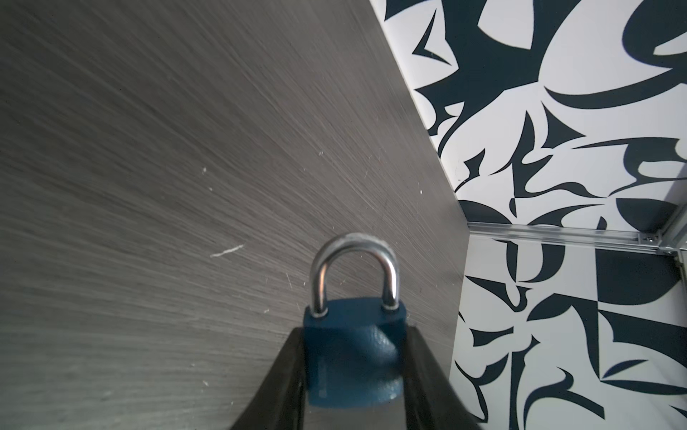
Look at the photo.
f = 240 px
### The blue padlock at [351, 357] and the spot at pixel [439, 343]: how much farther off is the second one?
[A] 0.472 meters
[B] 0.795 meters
A

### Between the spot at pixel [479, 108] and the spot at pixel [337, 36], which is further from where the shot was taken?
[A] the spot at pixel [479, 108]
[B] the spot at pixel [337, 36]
A

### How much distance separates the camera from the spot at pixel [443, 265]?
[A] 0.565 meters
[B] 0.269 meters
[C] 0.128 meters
A

